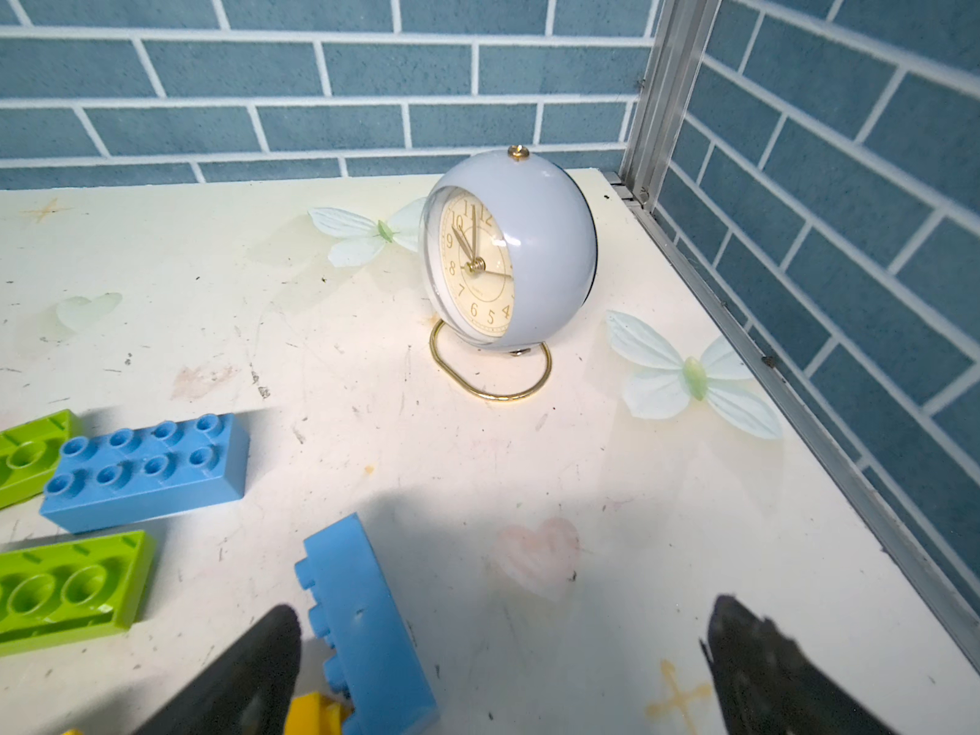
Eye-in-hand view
Question: Check the distance from my fingertips to the green brick near (7, 603). (Unit: centimeters) No need to be exact. Reply in plain English.
Answer: The green brick near (7, 603) sits 18 centimeters from the gripper's fingertips.

Question: How far forward is the light blue lego near (133, 476), measured from the fingertips along where the gripper points in centimeters? No need to be exact. Reply in plain English.
Answer: Projected onto the approach axis, the distance from the fingertips to the light blue lego near (133, 476) comes to 8 centimeters.

Question: How far do I need to slide sideways to line up with the light blue lego near (133, 476) in centimeters? No need to be exact. Reply in plain English.
Answer: The lateral move that lines the hand up with the light blue lego near (133, 476) is 15 centimeters left.

